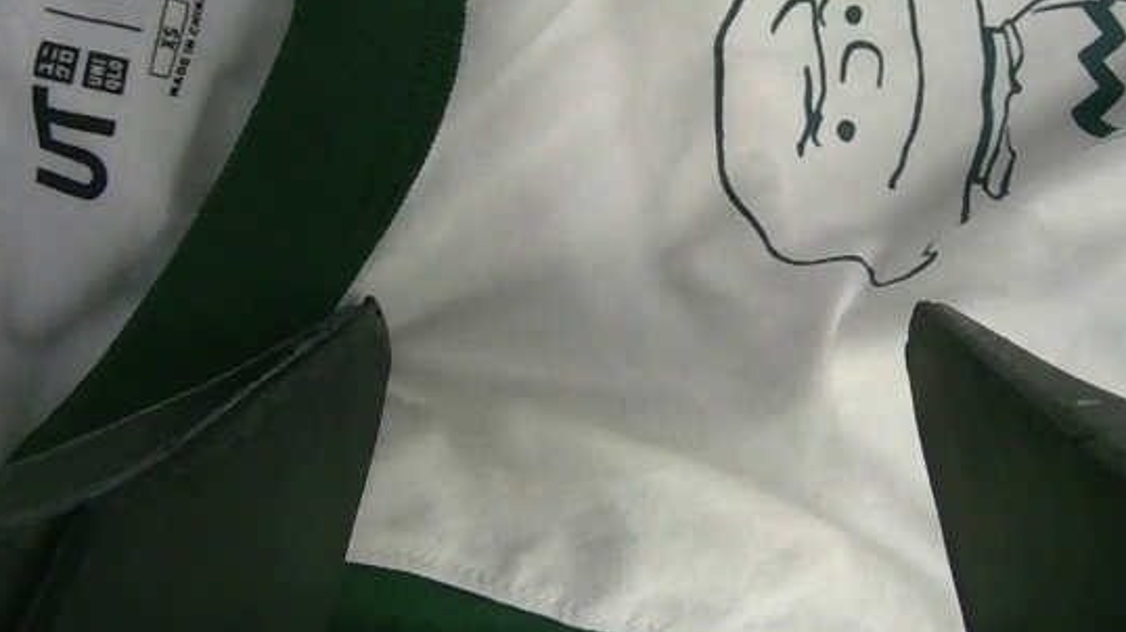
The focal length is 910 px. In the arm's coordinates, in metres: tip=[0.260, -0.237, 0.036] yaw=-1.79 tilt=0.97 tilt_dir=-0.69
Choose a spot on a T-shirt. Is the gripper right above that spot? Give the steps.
T-shirt: at (991, 15)
Spot straight below the gripper: (575, 309)
Gap right in the image ~ 0.131 m
Gap up in the image ~ 0.066 m
Image right, in the arm's axes = (cos(yaw), sin(yaw)) = (cos(-1.79), sin(-1.79)) = (-0.217, -0.976)
Image up, in the arm's axes = (-sin(yaw), cos(yaw)) = (0.976, -0.217)
Move = gap right * image right + gap up * image up = 0.131 * (-0.217, -0.976) + 0.066 * (0.976, -0.217) = (0.036, -0.142) m
Target = tip + move = (0.260, -0.237) + (0.036, -0.142) = (0.296, -0.379) m
Distance to move = sqrt(0.036**2 + (-0.142)**2) = 0.146 m
Lined up (within 0.02 m)? 0.146 >= 0.02, so no
